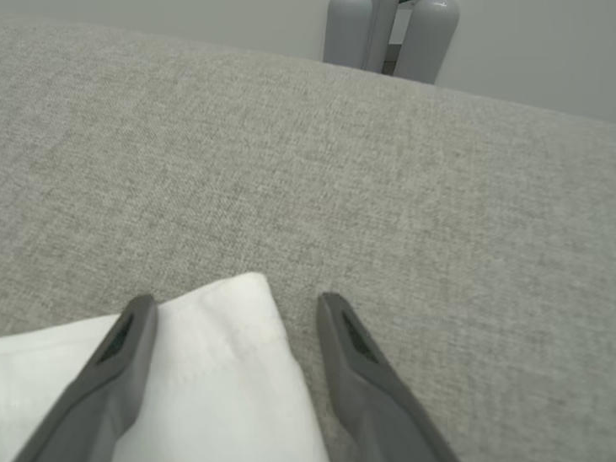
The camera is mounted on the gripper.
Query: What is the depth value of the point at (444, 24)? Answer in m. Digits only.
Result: 0.403
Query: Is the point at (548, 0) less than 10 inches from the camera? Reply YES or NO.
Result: NO
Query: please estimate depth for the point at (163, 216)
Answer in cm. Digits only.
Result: 10.9
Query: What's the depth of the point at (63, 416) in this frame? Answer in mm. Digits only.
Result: 61
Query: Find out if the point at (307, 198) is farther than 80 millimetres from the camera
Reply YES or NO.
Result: YES
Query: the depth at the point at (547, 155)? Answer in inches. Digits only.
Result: 5.9
